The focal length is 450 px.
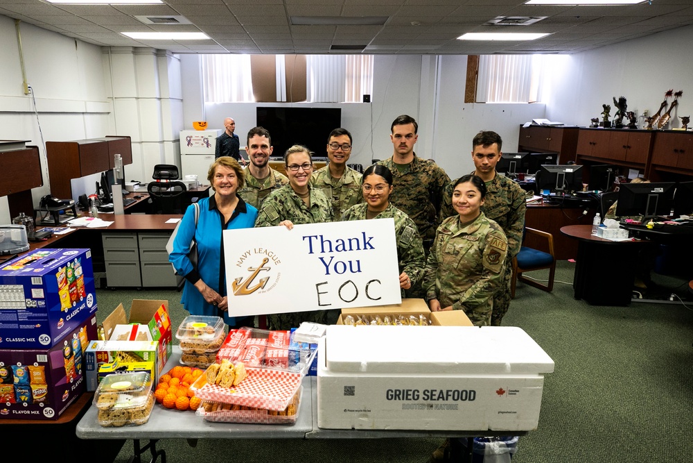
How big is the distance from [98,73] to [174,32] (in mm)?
2193

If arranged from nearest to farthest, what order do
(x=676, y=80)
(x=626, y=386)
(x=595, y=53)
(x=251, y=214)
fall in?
(x=251, y=214) → (x=626, y=386) → (x=676, y=80) → (x=595, y=53)

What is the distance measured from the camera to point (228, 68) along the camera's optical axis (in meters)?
9.34

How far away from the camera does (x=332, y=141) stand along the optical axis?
3182mm

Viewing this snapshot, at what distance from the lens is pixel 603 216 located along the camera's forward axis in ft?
16.4

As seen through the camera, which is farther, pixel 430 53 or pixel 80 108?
pixel 430 53

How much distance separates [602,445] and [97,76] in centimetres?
855

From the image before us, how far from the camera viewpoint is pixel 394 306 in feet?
7.42

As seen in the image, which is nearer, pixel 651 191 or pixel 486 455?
pixel 486 455

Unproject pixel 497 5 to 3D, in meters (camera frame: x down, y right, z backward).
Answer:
(-2.43, 1.62, -4.81)

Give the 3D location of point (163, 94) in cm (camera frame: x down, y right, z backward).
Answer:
(-260, -348, -850)

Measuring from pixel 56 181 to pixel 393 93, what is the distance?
6604 mm

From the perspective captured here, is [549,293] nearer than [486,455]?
No

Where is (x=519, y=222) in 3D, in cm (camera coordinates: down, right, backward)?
(-6, 124, -321)

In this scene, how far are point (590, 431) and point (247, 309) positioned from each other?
222cm

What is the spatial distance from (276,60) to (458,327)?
28.2 ft

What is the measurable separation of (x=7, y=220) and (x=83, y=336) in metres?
4.30

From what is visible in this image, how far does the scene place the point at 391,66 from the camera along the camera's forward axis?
948 cm

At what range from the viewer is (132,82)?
802 cm

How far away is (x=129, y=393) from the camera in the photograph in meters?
1.62

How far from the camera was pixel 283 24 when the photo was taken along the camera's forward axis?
5.86m

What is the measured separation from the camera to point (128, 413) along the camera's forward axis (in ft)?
5.17

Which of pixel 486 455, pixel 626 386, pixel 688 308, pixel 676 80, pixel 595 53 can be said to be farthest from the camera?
pixel 595 53
